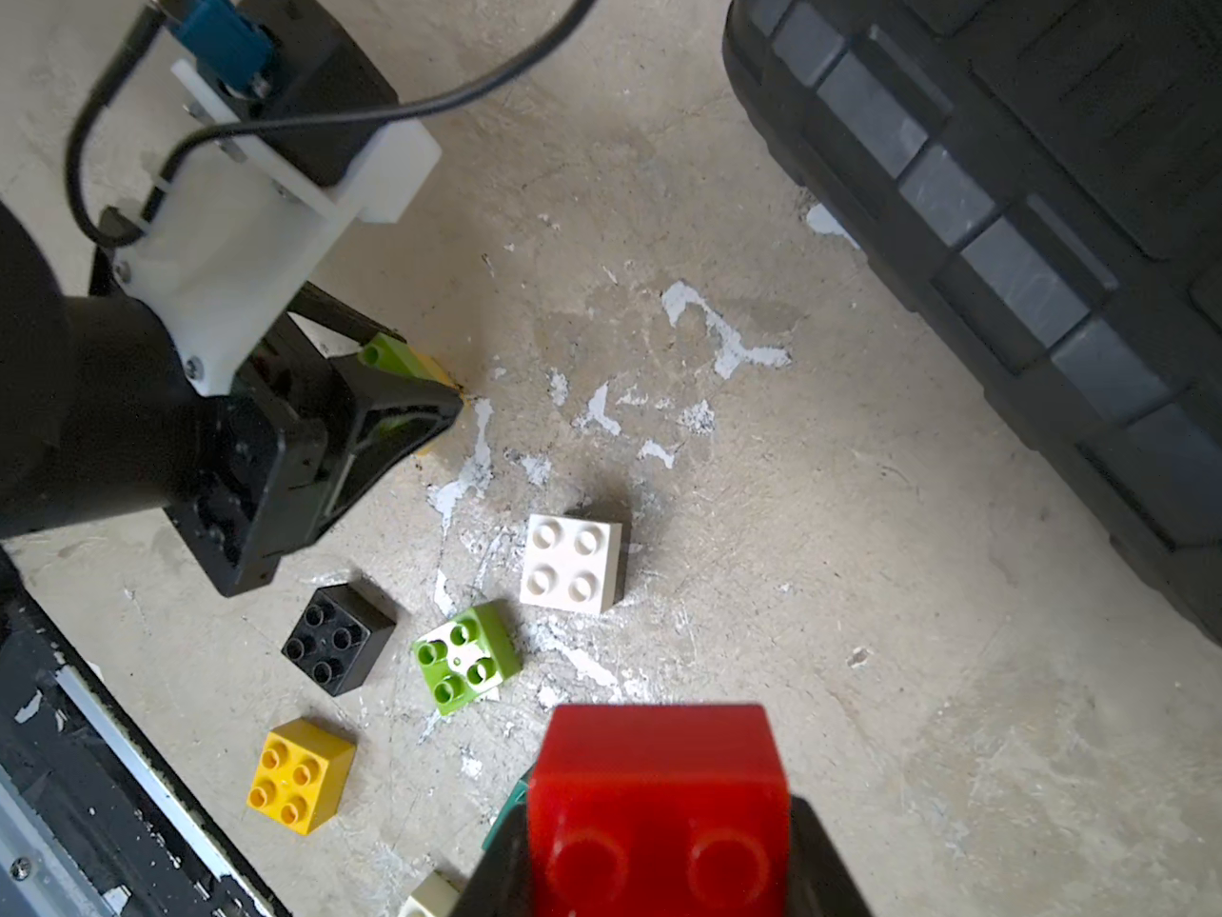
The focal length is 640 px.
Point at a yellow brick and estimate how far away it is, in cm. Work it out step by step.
Location: (302, 773)
Endpoints: (259, 764), (342, 790)
Apparent span = √((342 − 259)² + (790 − 764)²) = 87 px
True span ≈ 3.5 cm
Distance from the camera = focal length × true span / apparent span = 640 × 3.5 / 87 = 25.7 cm
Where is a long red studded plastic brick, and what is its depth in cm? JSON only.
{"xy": [657, 793], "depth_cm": 7.7}
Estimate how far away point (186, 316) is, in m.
0.17
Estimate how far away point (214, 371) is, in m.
0.17
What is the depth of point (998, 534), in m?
0.25
